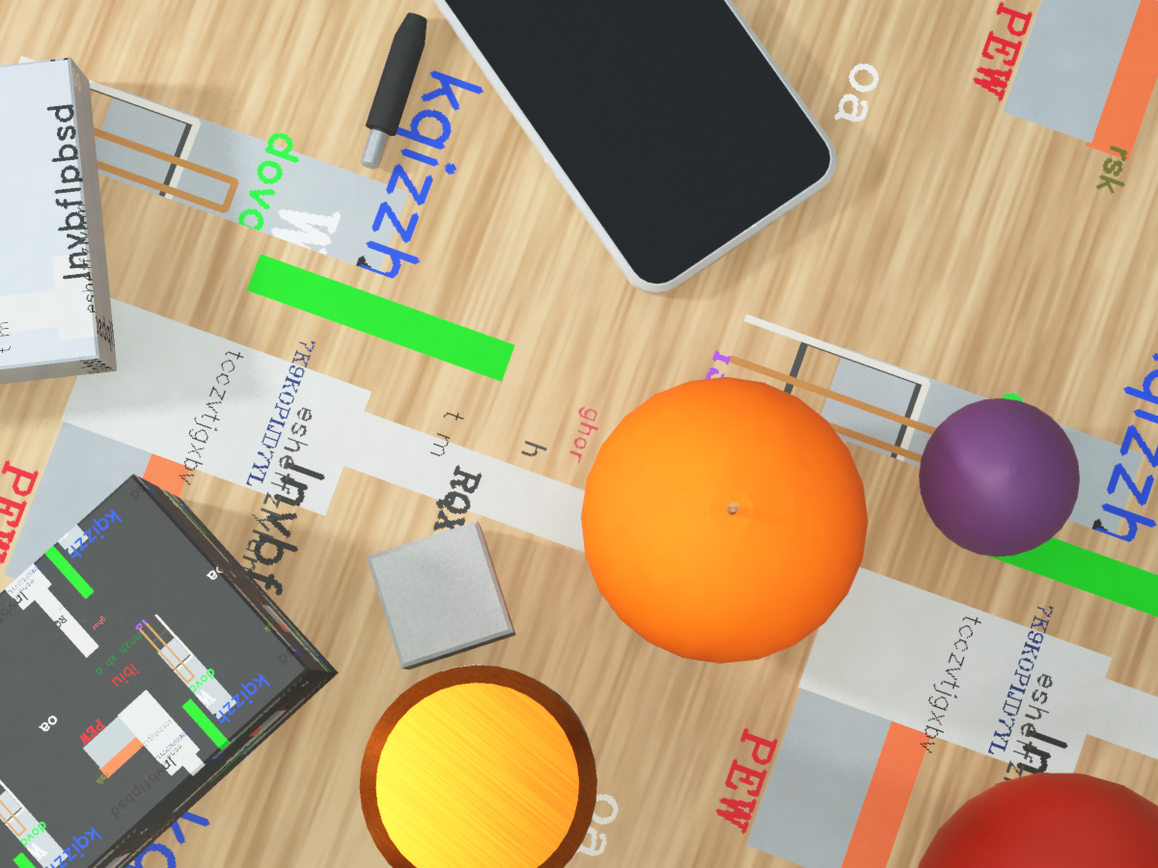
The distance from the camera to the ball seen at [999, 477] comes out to 64.9 centimetres.
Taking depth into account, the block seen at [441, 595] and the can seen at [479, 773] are 11.3 centimetres apart.
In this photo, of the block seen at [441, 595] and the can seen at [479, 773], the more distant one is the block.
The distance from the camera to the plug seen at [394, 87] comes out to 69.4 centimetres.
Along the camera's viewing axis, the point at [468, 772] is 55.0 centimetres out.
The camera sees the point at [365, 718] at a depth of 68.4 centimetres.
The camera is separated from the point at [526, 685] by 55.4 centimetres.
